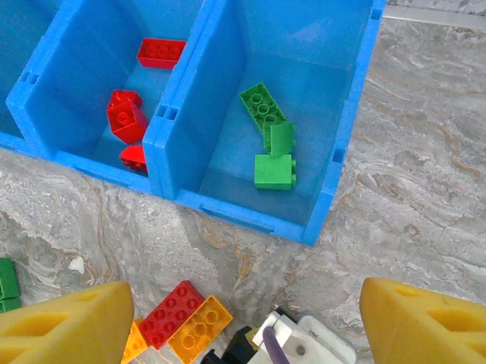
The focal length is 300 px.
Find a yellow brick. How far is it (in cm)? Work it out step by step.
Position in the image: (211, 318)
Edges: (187, 319), (210, 341)
Span in the image = √((210 - 187)² + (341 - 319)²) = 32 px
Physical span ≈ 3.1 cm
Distance = focal length × physical span / span in the image = 300 × 3.1 / 32 = 29.1 cm
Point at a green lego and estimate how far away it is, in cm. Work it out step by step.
Position in the image: (262, 108)
Edges: (251, 114), (274, 100)
Span in the image = √((274 - 251)² + (114 - 100)²) = 27 px
Physical span ≈ 3.3 cm
Distance = focal length × physical span / span in the image = 300 × 3.3 / 27 = 36.7 cm
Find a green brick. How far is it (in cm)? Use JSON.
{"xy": [11, 280], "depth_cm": 34.1}
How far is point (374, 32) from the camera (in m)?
0.248
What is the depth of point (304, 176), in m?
0.335
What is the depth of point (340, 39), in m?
0.321
